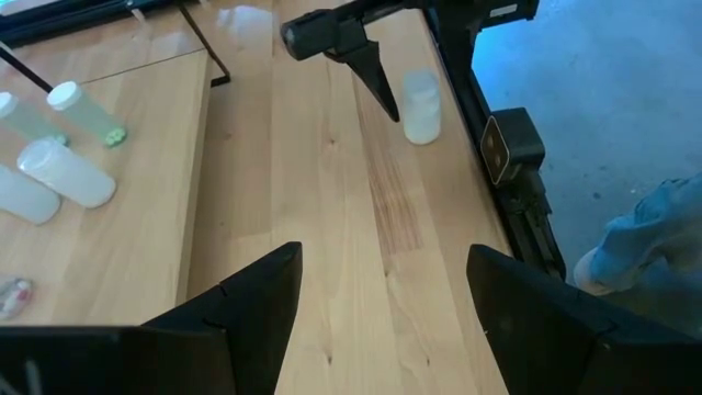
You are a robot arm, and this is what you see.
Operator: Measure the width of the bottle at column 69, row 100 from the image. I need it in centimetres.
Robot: It's about 2.7 centimetres across.
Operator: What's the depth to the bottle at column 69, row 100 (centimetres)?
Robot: Maybe 30.4 centimetres.
